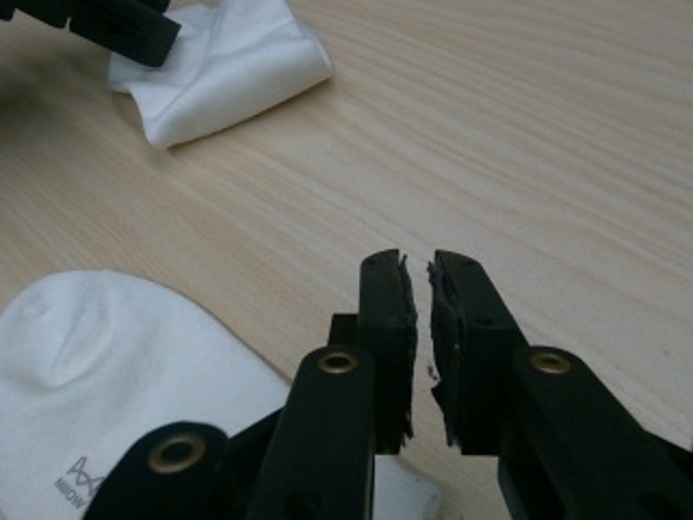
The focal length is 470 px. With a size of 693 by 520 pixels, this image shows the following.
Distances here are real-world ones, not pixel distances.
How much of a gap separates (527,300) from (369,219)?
0.213ft

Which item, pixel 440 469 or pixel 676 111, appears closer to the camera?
pixel 440 469

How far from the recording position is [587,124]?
0.189 meters

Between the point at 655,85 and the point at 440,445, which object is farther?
the point at 655,85

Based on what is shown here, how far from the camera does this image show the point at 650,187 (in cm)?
17.1

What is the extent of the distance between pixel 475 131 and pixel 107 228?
0.157 meters

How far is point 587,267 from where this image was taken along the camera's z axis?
0.523ft

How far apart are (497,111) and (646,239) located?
80 mm

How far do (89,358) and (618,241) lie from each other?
18.7cm

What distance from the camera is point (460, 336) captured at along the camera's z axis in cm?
7.1

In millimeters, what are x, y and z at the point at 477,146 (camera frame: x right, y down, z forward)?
(54, -47, 191)

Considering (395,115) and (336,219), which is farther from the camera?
(395,115)

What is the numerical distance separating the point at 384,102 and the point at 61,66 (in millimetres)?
174

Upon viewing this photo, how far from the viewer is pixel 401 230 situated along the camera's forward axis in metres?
0.177

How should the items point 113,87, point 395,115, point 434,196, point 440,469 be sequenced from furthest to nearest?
point 113,87 → point 395,115 → point 434,196 → point 440,469

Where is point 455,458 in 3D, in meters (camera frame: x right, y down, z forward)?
(0.032, 0.058, 0.137)

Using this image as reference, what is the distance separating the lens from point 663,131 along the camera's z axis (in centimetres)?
18.3

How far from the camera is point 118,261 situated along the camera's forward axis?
189 millimetres

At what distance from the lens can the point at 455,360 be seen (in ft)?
0.237

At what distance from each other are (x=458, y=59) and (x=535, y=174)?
74 millimetres

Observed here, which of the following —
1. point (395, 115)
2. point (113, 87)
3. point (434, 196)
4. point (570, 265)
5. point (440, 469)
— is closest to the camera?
point (440, 469)

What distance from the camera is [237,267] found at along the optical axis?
179mm

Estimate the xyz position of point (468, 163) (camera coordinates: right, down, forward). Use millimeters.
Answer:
(50, -39, 188)
